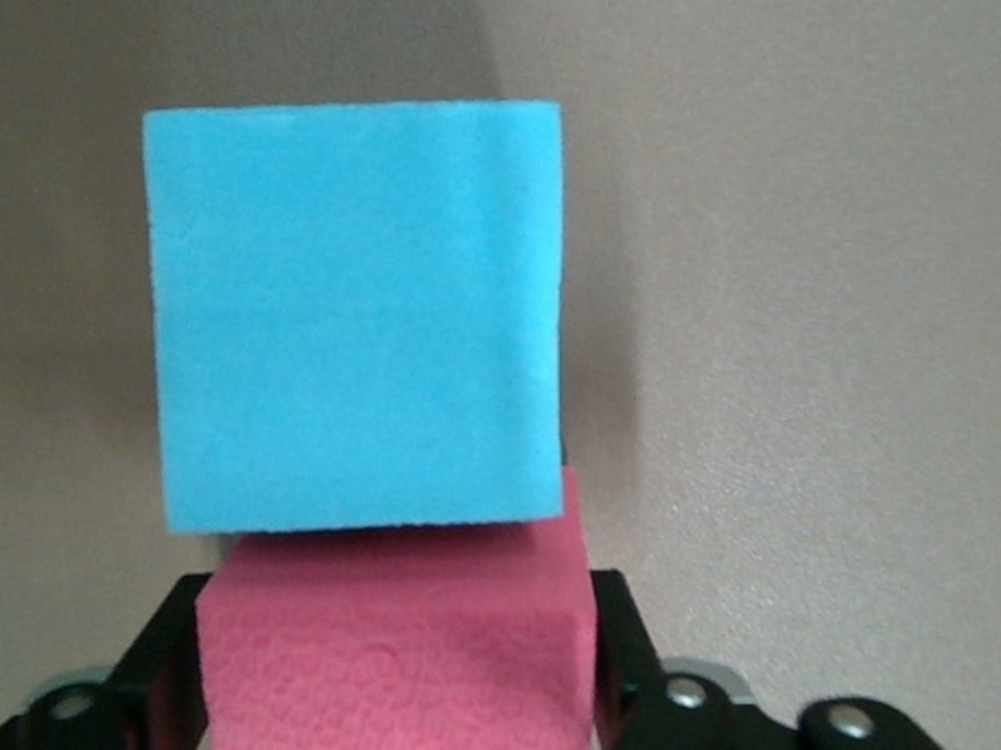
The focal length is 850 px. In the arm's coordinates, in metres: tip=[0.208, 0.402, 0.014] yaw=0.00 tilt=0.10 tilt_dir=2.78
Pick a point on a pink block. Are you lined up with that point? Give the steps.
Pink block: at (403, 672)
Going straight down, the gripper lands at: (403, 602)
Gap right in the image ≈ 0.006 m
Gap up in the image ≈ 0.008 m (as if seen from straight overhead; perspective puts the point's pixel below the landing spot)
Image right, in the arm's axes = (cos(yaw), sin(yaw)) = (cos(0.00), sin(0.00)) = (1.000, 0.000)
Image up, in the arm's axes = (-sin(yaw), cos(yaw)) = (0.000, 1.000)
Move = gap right × image right + gap up × image up = 0.006 × (1.000, 0.000) + 0.008 × (0.000, 1.000) = (0.006, 0.008) m
Goal = tip + move = (0.208, 0.402) + (0.006, 0.008) = (0.214, 0.410) m
Distance to move = √(0.006² + 0.008²) = 0.010 m
Lined up (within 0.02 m)? 0.010 < 0.02, so yes
